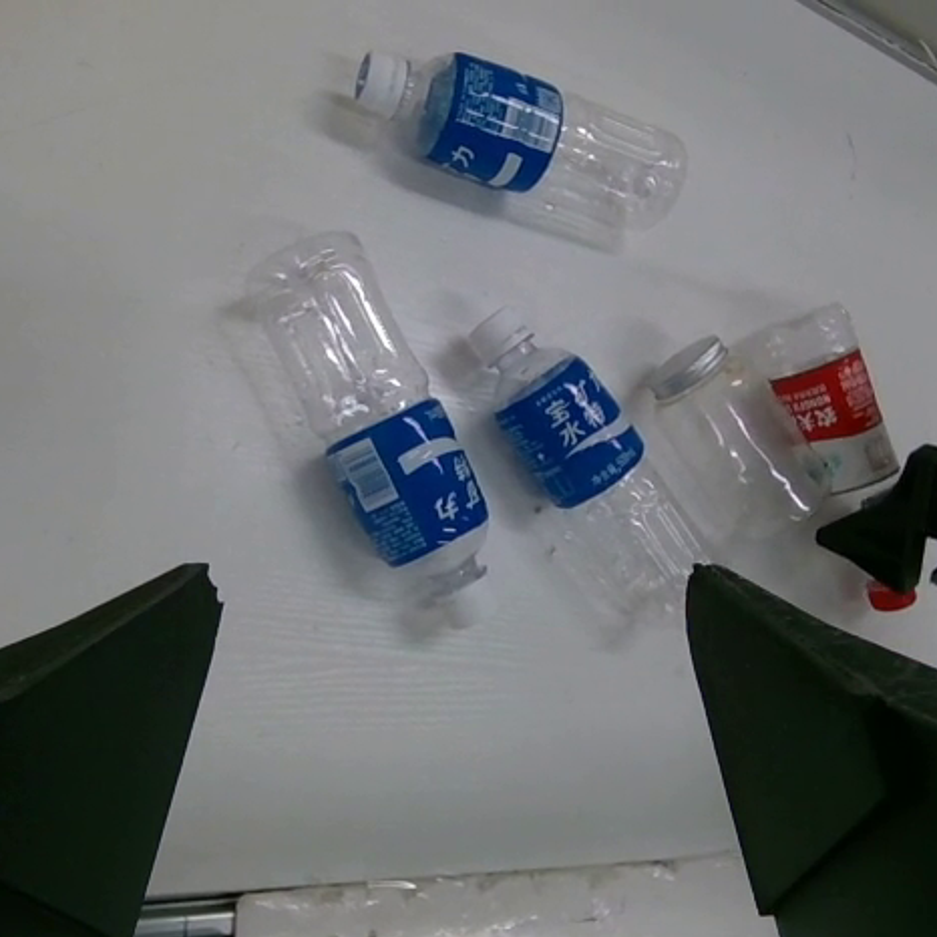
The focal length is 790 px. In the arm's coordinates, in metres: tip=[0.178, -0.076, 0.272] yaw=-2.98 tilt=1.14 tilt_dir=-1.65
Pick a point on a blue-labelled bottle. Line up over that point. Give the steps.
Blue-labelled bottle: at (630, 547)
Where the gripper would land: (223, 623)
Offset right in the picture ≈ 0.250 m
Offset up in the picture ≈ 0.049 m
Picture right, in the arm's axes = (cos(yaw), sin(yaw)) = (cos(-2.98), sin(-2.98)) = (-0.987, -0.161)
Picture up, in the arm's axes = (-sin(yaw), cos(yaw)) = (0.161, -0.987)
Move = offset right · picture right + offset up · picture up = 0.250 · (-0.987, -0.161) + 0.049 · (0.161, -0.987) = (-0.239, -0.089) m
Goal = tip + move = (0.178, -0.076) + (-0.239, -0.089) = (-0.061, -0.165) m
Distance to move = √((-0.239)² + (-0.089)²) = 0.255 m
Lined up before moving (within 0.02 m)? 0.255 ≥ 0.02, so no
